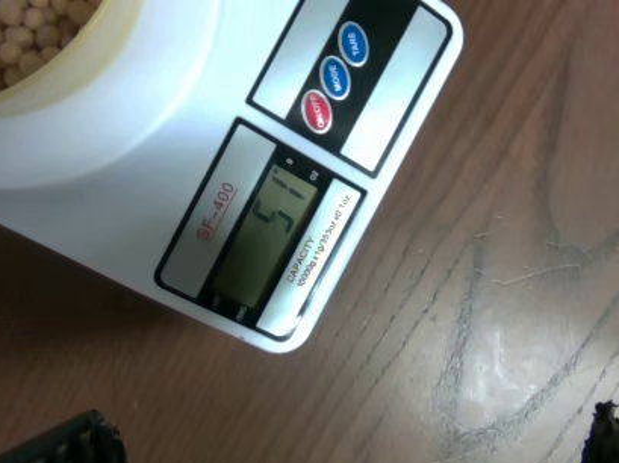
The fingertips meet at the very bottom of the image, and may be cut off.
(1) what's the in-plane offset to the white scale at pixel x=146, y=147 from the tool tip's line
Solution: Pointing the fingers straight at the white scale at pixel x=146, y=147 calls for a shift of 7.3 centimeters left and 3.6 centimeters up.
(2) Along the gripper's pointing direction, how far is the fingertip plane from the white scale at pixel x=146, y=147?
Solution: In the pointing direction, the distance still to close between the jaws and the white scale at pixel x=146, y=147 is 10.2 centimeters.
